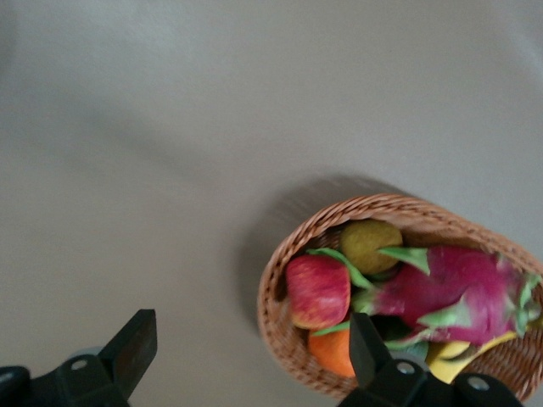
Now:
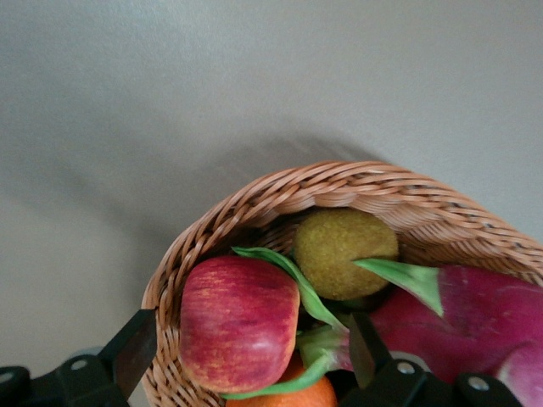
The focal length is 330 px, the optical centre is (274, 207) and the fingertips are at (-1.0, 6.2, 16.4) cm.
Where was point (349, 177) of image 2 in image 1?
[369, 204]
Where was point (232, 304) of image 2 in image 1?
[317, 279]
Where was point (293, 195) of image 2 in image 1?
[339, 218]
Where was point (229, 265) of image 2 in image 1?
[310, 260]
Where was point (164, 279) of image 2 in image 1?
[271, 272]
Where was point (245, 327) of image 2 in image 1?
[325, 290]
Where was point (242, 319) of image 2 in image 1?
[323, 286]
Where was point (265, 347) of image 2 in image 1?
[336, 300]
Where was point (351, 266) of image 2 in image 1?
[376, 253]
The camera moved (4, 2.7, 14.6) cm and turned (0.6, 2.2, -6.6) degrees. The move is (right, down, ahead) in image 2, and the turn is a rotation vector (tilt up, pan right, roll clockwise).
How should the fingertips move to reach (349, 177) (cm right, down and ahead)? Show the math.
Match in image 1: (369, 204)
Lens distortion: small
Corrected for the turn = (369, 204) rotated by (-0.6, -2.2, 6.6) degrees = (355, 218)
Shift in y = 218 - 177 = 41 px
Pixels from centre = 218 - 207 = 11 px
Depth = (focal length · move down - pixels from centre · move ahead) / shift = (330 · 2.7 - 11 · 14.6) / 41 = (891 - 160.6) / 41 = 730.4 / 41 = 17.8 cm
Right of the camera = (x - centre x) · depth / focal length = (349 - 274) · 17.8 / 330 = 4.0 cm
Down from the camera = (y - centre y) · depth / focal length = (177 - 207) · 17.8 / 330 = -1.6 cm
From the fingertips = (right, down, depth) - fingertips = (4.0, -1.6, 17.8) - (-1.0, 6.2, 16.4) = (5.0, -7.8, 1.4) cm
Between the fingers? no
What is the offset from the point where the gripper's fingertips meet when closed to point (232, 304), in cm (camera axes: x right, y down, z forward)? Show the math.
Match in image 1: (317, 279)
Lens distortion: small
Corrected for the turn = (317, 279) rotated by (-0.6, -2.2, 6.6) degrees = (296, 286)
Shift in x = 296 - 232 = 64 px
Pixels from centre = 296 - 274 = 22 px
Depth = (focal length · move right - pixels from centre · move ahead) / shift = (330 · 4 - 22 · 14.6) / 64 = (1320 - 321.2) / 64 = 998.8 / 64 = 15.6 cm
Right of the camera = (x - centre x) · depth / focal length = (232 - 274) · 15.6 / 330 = -2.0 cm
Down from the camera = (y - centre y) · depth / focal length = (304 - 207) · 15.6 / 330 = 4.6 cm
From the fingertips = (right, down, depth) - fingertips = (-2.0, 4.6, 15.6) - (-1.0, 6.2, 16.4) = (-1.0, -1.6, -0.8) cm
Between the fingers? maybe
